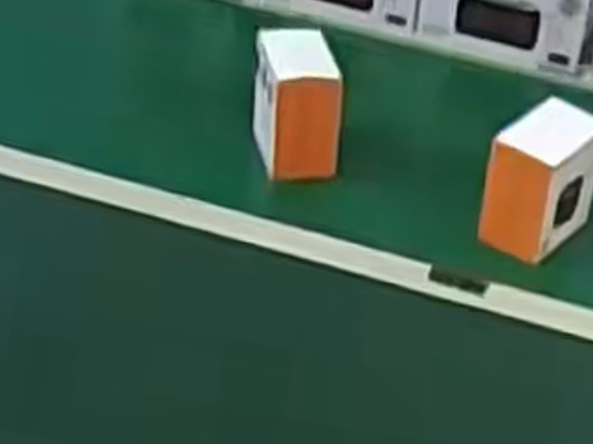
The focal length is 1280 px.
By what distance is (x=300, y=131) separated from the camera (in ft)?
3.848

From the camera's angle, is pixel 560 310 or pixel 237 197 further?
pixel 237 197

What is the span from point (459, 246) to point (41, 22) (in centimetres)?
61.3

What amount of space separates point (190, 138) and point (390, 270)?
1.948ft

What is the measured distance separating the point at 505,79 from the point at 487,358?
33.1 centimetres

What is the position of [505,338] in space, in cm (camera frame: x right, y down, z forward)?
(19.8, 11.1, 120.6)

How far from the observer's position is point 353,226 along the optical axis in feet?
4.543

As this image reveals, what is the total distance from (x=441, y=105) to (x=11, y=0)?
60.1 centimetres

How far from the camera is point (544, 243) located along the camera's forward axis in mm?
1114

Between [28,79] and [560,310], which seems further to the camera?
[28,79]

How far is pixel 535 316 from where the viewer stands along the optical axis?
1.088m

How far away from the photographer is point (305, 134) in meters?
1.176

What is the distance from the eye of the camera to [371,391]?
1.154 metres

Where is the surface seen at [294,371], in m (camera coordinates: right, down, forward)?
(-0.001, 0.129, 1.114)

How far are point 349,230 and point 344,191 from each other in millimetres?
43

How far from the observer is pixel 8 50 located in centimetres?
164.9

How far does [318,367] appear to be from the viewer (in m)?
1.128

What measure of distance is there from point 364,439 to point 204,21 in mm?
606

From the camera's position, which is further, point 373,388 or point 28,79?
point 28,79

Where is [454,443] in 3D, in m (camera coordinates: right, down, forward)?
(0.146, 0.205, 1.182)

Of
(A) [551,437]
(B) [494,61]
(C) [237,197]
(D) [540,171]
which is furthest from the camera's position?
(C) [237,197]

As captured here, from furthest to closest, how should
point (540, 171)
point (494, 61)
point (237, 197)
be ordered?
point (237, 197) → point (494, 61) → point (540, 171)

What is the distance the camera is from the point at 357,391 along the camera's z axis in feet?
3.762
